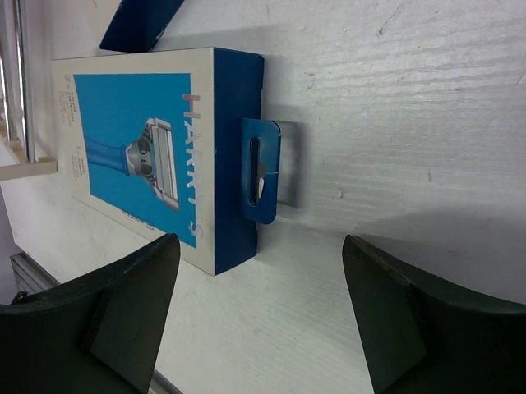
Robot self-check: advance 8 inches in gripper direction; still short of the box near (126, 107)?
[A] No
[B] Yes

[A] No

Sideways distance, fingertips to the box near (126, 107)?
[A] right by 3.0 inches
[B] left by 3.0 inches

[B] left by 3.0 inches

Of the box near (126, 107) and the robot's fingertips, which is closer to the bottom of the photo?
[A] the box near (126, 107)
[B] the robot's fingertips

[B] the robot's fingertips

